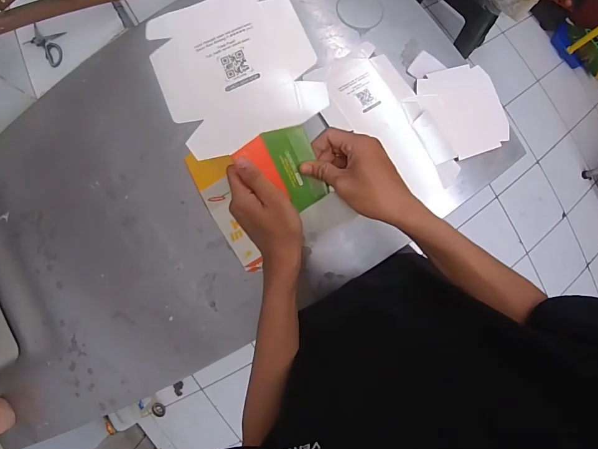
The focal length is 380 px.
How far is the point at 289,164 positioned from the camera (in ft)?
1.41

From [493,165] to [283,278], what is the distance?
51.6cm

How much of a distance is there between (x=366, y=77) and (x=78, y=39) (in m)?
0.68

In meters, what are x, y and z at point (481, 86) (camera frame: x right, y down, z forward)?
(0.379, -0.273, 0.682)

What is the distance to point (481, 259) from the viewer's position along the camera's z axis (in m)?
0.37

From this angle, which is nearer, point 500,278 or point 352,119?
point 500,278

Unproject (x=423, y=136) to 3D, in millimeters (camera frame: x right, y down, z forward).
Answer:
(239, -164, 690)

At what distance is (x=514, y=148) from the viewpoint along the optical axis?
0.70 meters

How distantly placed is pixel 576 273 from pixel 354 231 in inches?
60.43

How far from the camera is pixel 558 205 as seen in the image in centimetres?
152.5

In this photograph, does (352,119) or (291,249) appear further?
(352,119)

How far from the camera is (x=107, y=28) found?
2.427 ft

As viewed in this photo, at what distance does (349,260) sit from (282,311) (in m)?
0.28

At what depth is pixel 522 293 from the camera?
1.201 ft

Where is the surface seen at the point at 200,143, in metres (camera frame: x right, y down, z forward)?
(-0.110, -0.090, 0.410)

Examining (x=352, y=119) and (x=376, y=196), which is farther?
(x=352, y=119)

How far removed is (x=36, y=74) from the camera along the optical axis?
2.352 feet

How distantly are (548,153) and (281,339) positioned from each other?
1.70 meters

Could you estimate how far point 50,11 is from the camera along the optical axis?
1.821 feet

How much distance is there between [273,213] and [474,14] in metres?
1.21

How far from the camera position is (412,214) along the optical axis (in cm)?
38.1
